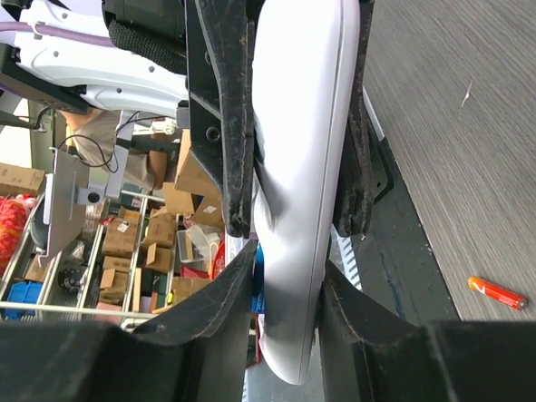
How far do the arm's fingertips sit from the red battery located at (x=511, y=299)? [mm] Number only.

190

